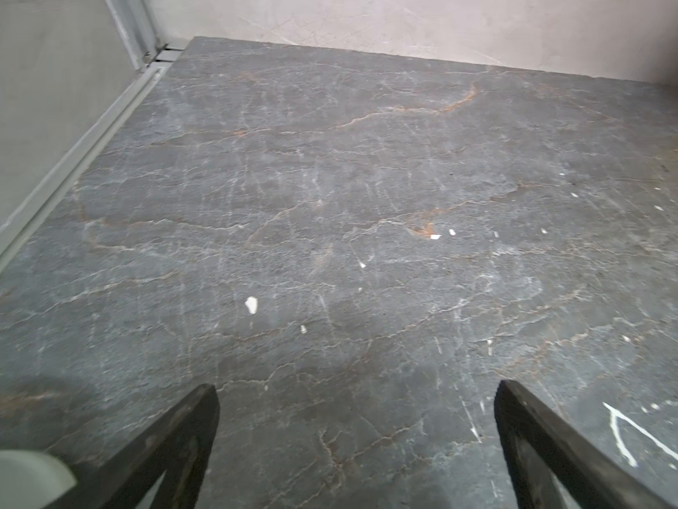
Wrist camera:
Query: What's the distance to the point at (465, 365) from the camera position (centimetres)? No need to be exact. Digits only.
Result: 15
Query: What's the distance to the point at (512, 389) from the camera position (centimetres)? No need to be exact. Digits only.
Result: 9
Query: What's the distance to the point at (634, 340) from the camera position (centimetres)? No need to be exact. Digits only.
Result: 16
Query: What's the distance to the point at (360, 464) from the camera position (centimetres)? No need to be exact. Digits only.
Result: 13
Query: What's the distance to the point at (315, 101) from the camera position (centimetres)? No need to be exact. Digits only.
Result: 29
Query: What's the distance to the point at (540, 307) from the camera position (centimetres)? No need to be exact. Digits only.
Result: 17
